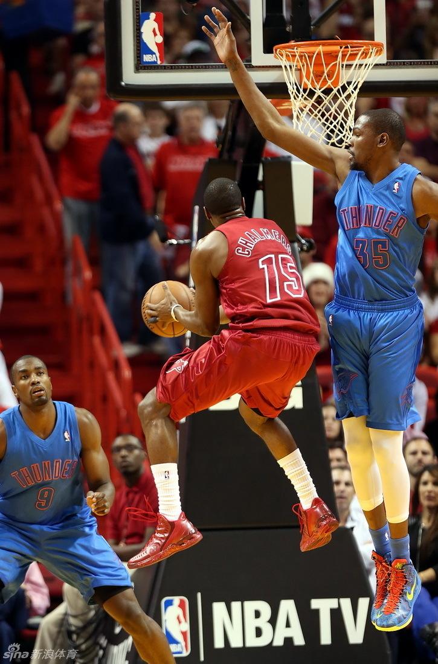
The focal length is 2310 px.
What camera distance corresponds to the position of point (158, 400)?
38.4ft

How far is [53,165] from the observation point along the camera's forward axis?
2612 cm

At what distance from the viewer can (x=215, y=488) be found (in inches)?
554

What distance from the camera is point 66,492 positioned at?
45.1 feet

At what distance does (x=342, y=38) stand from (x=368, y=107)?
299cm

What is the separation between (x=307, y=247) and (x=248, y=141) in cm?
88

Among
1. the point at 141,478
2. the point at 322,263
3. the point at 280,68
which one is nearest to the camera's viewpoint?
the point at 280,68

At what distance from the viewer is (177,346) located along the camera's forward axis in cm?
2103

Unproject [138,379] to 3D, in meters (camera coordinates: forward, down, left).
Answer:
(21.80, 0.45, 0.76)

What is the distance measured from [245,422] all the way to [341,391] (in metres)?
2.34

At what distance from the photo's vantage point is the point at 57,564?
13.6m

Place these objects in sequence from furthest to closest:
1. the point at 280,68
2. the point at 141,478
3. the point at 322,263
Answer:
the point at 322,263 > the point at 141,478 > the point at 280,68

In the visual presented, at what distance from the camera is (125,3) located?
12617 mm

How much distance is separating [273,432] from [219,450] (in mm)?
1977

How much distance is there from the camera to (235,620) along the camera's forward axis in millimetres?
13906

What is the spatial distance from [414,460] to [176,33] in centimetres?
987

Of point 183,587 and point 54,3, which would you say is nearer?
point 183,587

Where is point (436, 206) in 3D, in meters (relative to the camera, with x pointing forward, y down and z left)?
(11.14, -0.61, -1.05)

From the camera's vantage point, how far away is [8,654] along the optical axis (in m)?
14.9

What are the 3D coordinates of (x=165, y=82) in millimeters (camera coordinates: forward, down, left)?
(12492, -1352, 291)

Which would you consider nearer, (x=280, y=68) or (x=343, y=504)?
(x=280, y=68)

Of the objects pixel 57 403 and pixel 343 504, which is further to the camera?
pixel 343 504

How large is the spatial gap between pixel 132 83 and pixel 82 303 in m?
7.99
